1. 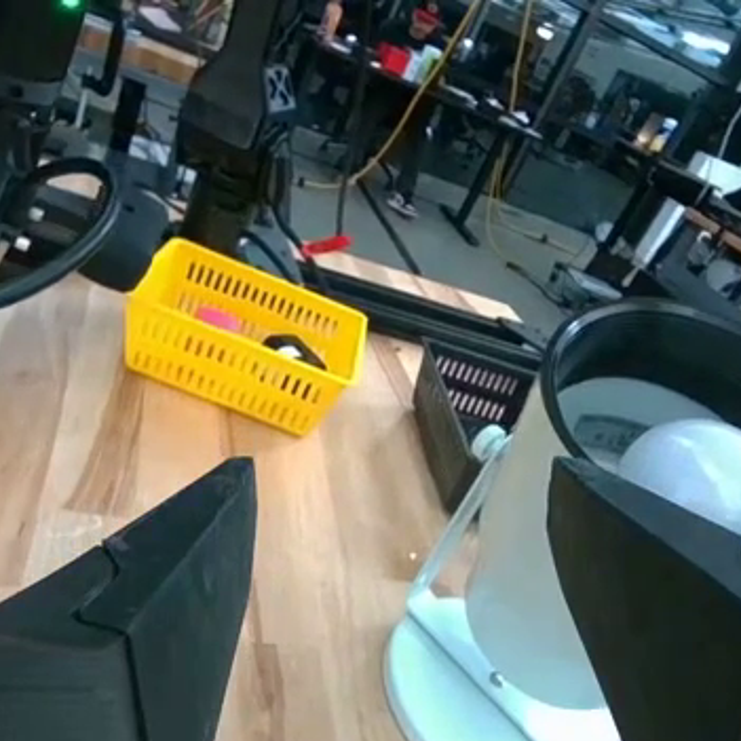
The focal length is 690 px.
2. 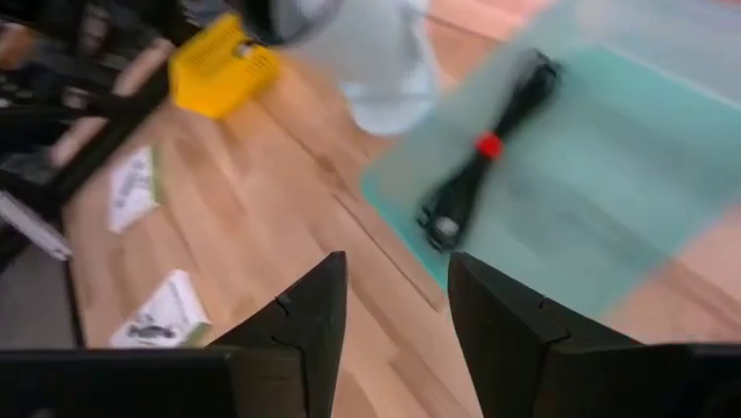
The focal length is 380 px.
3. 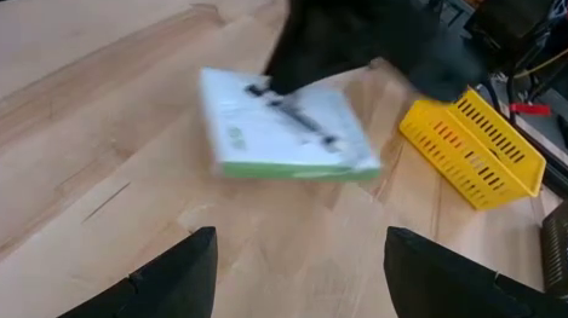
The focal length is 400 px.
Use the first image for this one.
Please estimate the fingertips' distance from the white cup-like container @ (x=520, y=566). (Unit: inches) 6.1 inches
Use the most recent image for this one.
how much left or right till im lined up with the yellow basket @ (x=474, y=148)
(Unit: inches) Right 7.4 inches
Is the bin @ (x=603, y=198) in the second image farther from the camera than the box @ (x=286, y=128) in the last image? Yes
